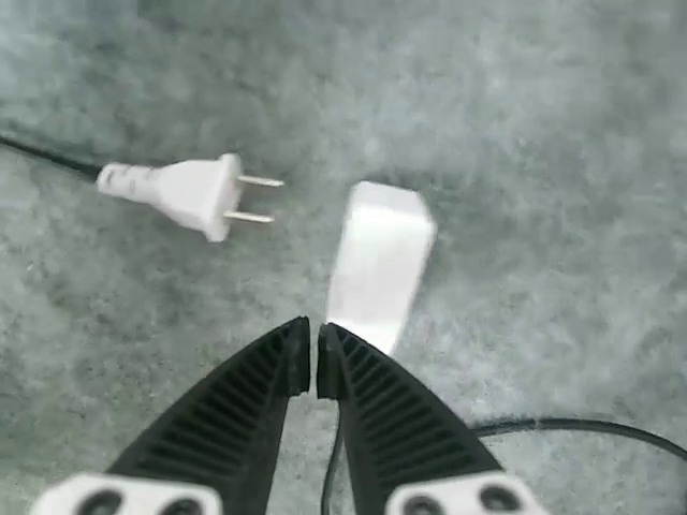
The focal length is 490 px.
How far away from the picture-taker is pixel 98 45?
14.3 centimetres

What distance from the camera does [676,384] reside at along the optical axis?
6.97 inches

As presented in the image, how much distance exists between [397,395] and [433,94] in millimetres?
89

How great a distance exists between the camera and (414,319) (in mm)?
170

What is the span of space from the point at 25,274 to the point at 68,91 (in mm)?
65

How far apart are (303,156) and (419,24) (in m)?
0.050

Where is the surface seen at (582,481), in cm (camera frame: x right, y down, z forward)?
(9.7, 9.1, 19.4)

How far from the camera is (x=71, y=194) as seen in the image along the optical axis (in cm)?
15.8

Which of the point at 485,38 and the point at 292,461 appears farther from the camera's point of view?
the point at 292,461

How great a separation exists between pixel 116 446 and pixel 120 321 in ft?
0.188

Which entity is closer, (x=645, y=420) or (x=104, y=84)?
(x=104, y=84)

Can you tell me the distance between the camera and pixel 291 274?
16.6 cm

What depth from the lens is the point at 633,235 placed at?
157 millimetres

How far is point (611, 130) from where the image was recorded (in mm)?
146

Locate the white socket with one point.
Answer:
(378,263)

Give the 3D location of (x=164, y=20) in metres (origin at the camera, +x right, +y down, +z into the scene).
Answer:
(-0.050, -0.066, 0.140)

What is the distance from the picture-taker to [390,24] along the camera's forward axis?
0.453 ft

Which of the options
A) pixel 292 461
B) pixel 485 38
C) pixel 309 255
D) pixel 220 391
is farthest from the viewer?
pixel 292 461
